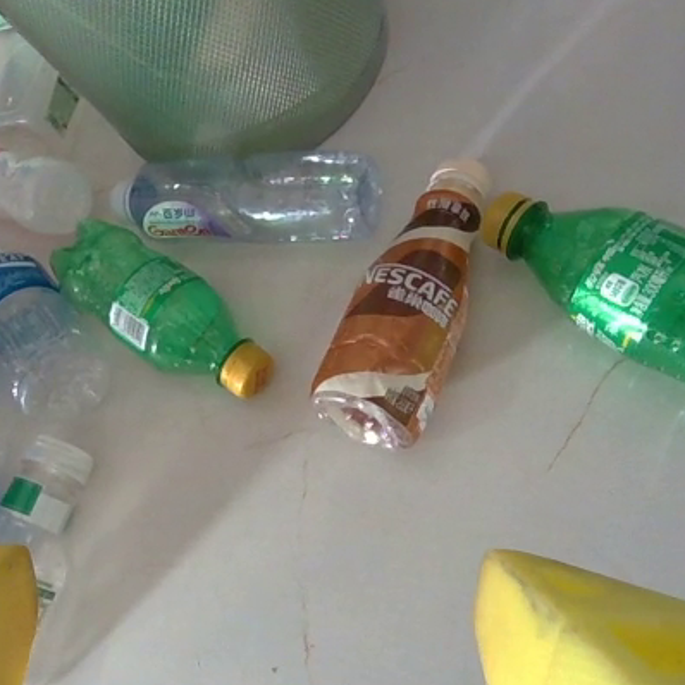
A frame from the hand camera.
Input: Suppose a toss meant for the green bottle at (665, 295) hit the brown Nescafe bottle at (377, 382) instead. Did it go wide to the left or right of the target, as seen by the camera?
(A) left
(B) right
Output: A
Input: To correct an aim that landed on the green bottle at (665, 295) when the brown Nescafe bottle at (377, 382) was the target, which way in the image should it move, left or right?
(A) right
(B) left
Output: B
